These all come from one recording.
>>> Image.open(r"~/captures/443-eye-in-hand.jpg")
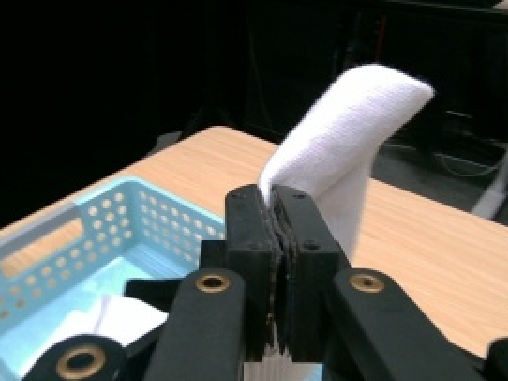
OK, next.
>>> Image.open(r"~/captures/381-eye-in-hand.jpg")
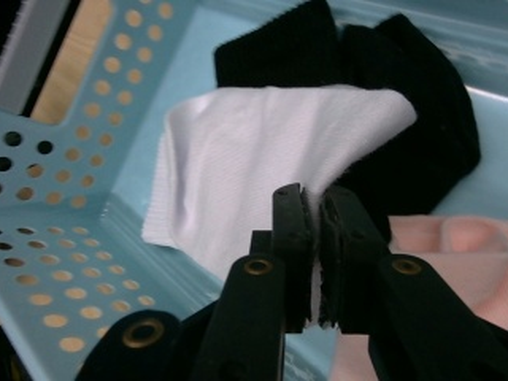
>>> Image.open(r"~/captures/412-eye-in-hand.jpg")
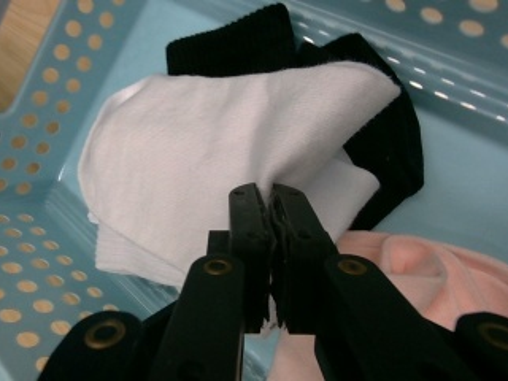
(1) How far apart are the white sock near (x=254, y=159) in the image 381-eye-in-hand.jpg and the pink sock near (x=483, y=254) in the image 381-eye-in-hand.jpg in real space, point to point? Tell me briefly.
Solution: 9.2 cm or so.
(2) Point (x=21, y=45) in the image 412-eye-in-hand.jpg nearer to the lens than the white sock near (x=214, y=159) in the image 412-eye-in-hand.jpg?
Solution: No.
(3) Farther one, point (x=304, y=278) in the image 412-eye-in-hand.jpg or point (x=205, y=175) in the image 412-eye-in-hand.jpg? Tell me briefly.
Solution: Point (x=205, y=175) in the image 412-eye-in-hand.jpg.
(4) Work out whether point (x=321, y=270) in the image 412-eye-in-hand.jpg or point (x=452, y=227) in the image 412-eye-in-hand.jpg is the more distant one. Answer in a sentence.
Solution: The more distant is point (x=452, y=227) in the image 412-eye-in-hand.jpg.
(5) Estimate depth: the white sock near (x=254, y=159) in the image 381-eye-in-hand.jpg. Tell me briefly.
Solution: Depth: 14.9 cm.
